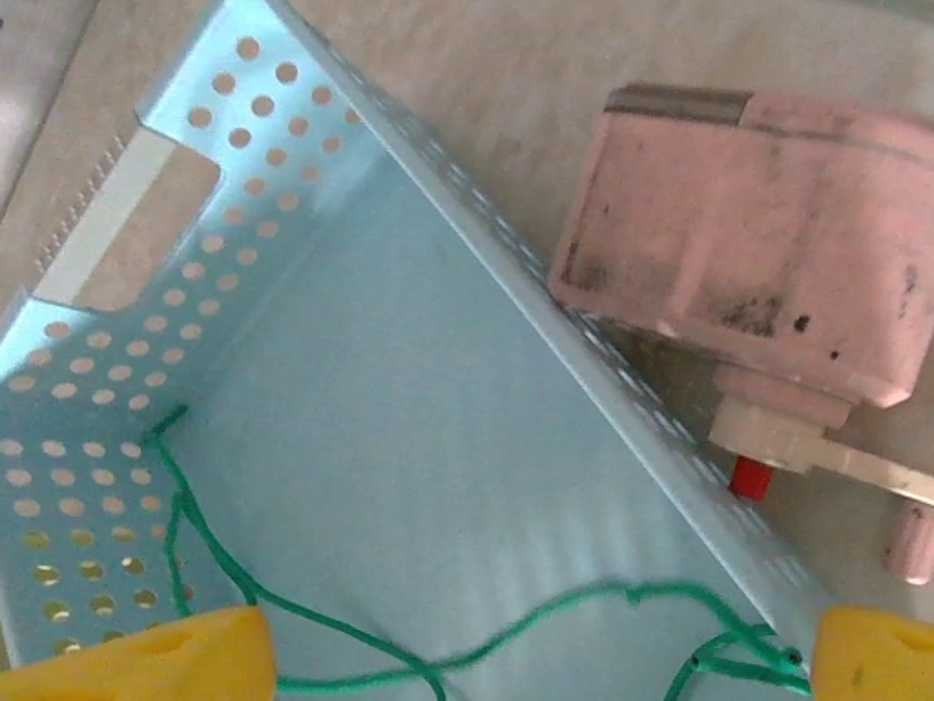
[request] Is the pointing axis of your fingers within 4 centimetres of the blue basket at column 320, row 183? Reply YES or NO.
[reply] NO
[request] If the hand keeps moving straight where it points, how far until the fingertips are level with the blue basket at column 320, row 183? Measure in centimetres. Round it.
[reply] Approx. 22 centimetres.
